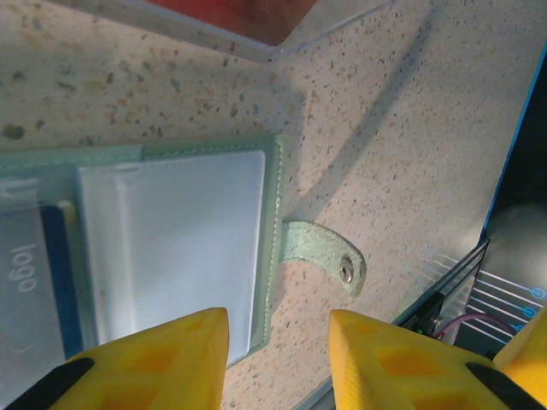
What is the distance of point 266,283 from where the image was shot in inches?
5.78

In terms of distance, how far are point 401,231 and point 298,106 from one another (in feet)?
0.545

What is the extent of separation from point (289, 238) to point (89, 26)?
0.364 ft

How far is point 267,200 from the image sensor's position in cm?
12.9

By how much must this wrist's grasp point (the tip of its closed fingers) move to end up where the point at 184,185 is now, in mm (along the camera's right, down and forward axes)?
(-28, -40, 7)

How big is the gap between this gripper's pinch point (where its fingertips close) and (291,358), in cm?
12.2

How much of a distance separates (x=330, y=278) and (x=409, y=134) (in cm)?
10.8

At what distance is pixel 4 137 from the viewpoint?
7.4cm

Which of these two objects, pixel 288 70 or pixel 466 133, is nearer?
pixel 288 70

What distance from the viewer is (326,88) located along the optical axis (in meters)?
0.146

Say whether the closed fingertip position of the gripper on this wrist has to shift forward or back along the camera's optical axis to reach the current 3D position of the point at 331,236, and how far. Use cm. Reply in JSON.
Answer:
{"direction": "forward", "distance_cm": 4.9}

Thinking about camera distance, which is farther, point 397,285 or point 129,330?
point 397,285

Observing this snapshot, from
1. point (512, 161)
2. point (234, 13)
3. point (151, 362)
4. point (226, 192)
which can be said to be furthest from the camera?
point (512, 161)

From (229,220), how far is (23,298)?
6.2 cm

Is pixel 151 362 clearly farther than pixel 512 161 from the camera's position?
No

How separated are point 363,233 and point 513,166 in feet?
1.356

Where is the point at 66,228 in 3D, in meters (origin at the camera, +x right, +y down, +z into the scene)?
(-0.050, 0.006, 0.080)

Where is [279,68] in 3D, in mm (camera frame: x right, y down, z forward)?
(2, -50, 123)

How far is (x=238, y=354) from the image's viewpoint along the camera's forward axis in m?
0.148

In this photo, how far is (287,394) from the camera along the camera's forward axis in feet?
0.696

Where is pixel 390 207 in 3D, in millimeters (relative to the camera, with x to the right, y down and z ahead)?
(82, 2, 233)

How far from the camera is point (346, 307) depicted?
0.771 feet

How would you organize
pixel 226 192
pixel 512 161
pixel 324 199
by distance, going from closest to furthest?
pixel 226 192, pixel 324 199, pixel 512 161

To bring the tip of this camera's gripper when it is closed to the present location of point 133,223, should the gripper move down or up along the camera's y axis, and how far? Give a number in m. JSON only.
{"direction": "up", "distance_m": 0.029}

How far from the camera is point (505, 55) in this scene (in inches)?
12.23

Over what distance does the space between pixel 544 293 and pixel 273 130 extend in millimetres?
584

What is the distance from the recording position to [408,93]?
201 millimetres
